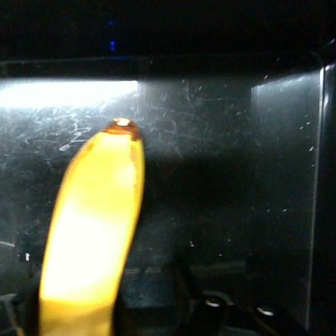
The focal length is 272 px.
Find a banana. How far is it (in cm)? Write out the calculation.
Location: (97, 224)
Endpoints: (51, 220), (133, 238)
Size in the image = √((133 − 51)² + (238 − 220)²) = 84 px
Real size ≈ 3.4 cm
Depth = focal length × real size / size in the image = 272 × 3.4 / 84 = 11.0 cm
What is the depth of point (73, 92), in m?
0.14
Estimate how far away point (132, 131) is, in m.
0.12
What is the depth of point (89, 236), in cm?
10.7
